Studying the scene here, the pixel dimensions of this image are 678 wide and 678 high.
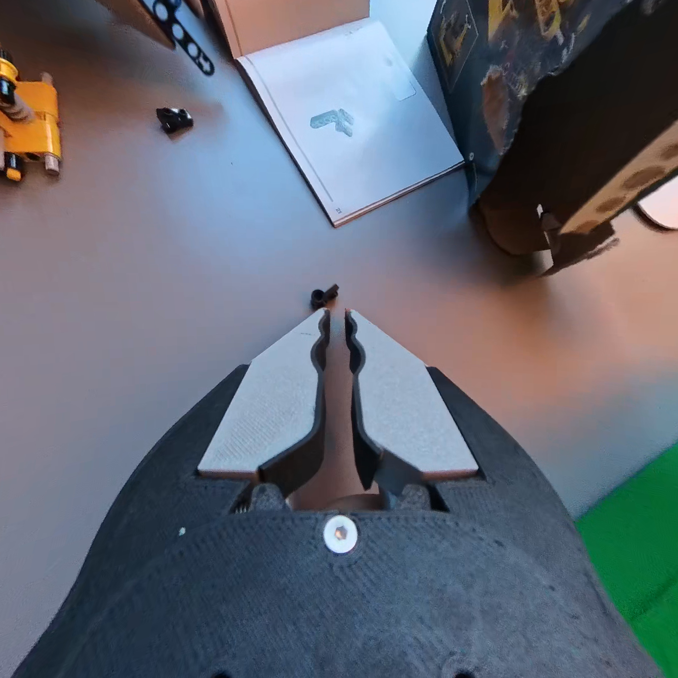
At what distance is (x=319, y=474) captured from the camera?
0.145m

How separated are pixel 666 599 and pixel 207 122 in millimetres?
305

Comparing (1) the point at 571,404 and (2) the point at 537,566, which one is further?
(1) the point at 571,404

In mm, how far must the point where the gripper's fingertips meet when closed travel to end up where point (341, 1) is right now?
202

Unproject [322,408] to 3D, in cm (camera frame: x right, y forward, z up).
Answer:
(-0.5, 8.1, -2.0)

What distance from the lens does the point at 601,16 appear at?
93 millimetres

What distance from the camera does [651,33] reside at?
88 millimetres

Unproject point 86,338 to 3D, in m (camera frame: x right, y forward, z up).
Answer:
(-0.123, 0.138, 0.000)

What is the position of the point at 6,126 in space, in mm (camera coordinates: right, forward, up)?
(-160, 137, 102)

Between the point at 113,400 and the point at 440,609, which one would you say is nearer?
the point at 440,609

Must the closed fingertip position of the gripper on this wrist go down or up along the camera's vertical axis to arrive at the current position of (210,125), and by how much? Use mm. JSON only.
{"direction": "up", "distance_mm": 111}

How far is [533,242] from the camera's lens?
0.600 feet

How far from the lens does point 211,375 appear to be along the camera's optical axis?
14.5 cm

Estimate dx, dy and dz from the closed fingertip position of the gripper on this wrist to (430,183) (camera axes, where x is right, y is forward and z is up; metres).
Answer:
(0.059, 0.031, 0.086)

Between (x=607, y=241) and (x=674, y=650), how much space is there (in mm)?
159

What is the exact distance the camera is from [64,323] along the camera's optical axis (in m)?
0.138

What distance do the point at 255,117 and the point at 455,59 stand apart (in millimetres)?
130

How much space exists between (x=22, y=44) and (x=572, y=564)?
312 millimetres

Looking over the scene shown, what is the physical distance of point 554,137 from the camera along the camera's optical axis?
0.132m

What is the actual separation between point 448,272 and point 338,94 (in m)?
0.132

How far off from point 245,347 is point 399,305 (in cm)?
8.9

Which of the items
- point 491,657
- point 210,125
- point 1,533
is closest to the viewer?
point 491,657

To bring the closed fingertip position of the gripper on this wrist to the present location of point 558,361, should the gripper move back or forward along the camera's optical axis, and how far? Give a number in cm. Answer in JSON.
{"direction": "forward", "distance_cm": 2.4}

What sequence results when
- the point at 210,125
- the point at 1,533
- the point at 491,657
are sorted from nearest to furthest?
the point at 491,657, the point at 1,533, the point at 210,125

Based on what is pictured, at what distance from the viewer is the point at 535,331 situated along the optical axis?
0.583 feet

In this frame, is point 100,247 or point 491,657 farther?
point 100,247

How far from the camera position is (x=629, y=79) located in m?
0.098
